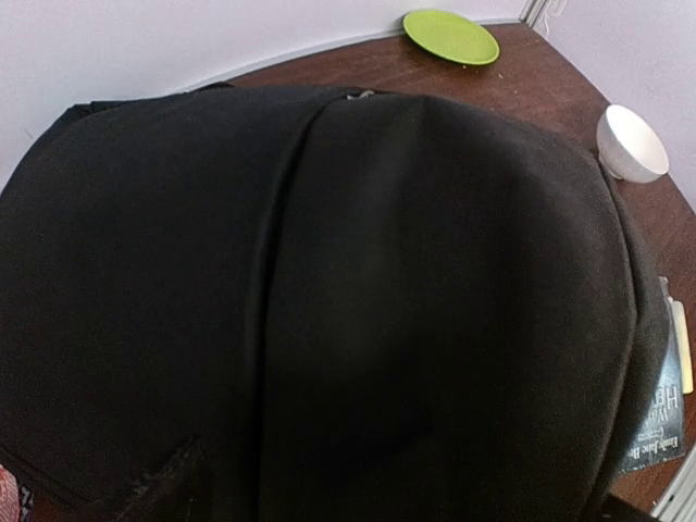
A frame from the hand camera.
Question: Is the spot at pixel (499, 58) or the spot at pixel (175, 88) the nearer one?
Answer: spot at pixel (175, 88)

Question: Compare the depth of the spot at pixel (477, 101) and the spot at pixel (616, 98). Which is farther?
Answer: spot at pixel (616, 98)

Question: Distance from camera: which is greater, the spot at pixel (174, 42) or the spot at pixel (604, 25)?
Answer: spot at pixel (604, 25)

